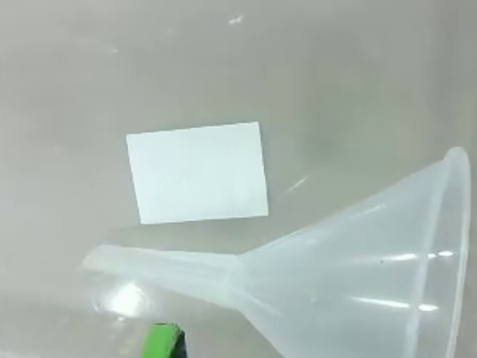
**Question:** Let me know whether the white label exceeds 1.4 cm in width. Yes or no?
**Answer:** yes

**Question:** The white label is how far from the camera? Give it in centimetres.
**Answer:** 21.1 cm

